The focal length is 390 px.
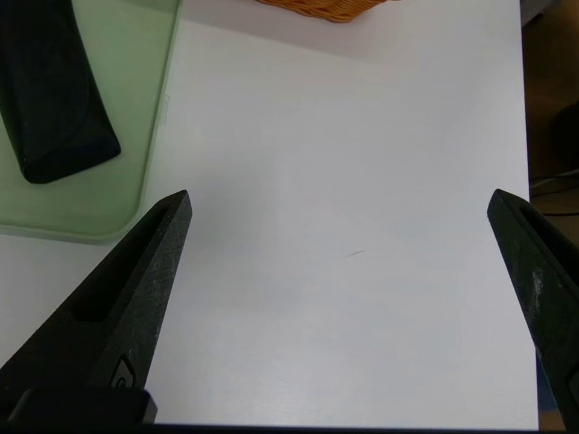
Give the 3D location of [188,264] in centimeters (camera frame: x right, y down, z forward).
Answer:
(-8.6, 4.1, 33.8)

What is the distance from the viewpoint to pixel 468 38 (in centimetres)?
46.6

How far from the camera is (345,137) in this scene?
39.7 centimetres

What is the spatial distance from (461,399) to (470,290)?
105mm

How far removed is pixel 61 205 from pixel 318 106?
0.820ft

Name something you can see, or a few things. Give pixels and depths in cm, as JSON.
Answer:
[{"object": "bare white table", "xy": [338, 151], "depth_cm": 39.2}]

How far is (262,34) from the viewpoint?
40.2 cm

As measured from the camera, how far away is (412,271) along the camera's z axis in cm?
38.1

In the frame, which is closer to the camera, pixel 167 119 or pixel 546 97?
pixel 167 119

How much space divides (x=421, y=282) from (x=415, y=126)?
0.168 m

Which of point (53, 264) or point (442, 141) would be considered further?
point (442, 141)

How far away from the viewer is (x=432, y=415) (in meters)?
0.355

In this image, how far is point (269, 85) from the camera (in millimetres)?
391

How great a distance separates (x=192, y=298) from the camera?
0.332 meters

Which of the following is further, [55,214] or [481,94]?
[481,94]

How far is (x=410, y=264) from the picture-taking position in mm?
382

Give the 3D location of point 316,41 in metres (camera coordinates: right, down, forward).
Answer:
(0.029, -0.186, 0.415)

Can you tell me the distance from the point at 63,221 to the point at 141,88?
0.442 feet
